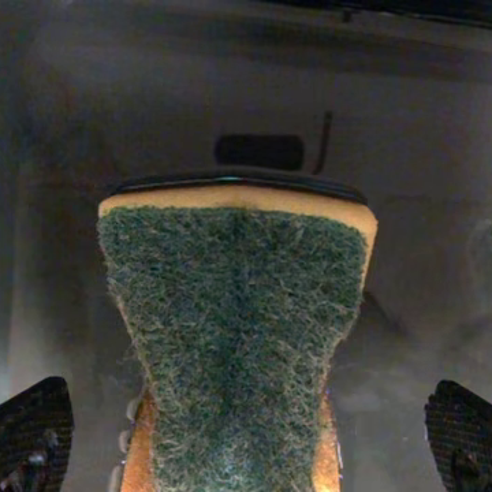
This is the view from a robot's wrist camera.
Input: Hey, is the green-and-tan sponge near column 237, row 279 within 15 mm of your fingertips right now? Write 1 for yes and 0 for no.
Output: 0
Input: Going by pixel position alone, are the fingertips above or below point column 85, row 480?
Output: above
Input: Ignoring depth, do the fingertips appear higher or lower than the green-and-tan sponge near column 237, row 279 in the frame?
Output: lower
